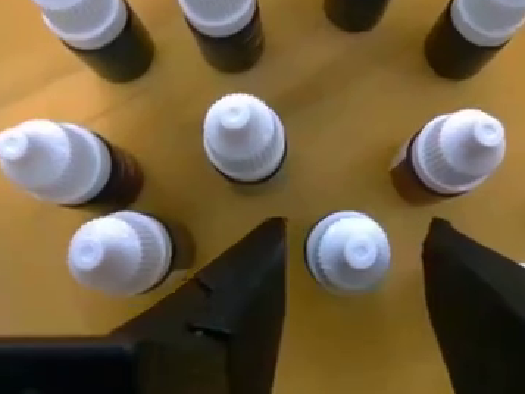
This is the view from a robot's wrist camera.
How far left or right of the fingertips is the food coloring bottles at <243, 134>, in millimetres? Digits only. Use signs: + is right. -25
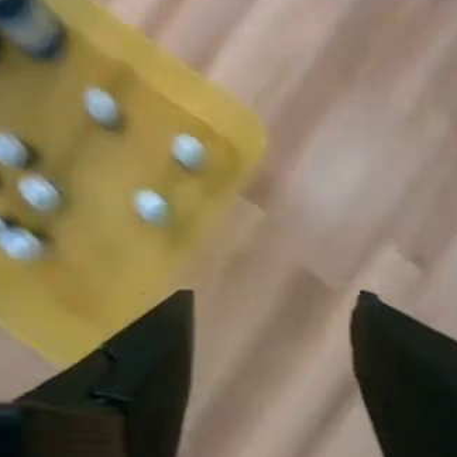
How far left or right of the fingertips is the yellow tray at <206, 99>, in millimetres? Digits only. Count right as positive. -35
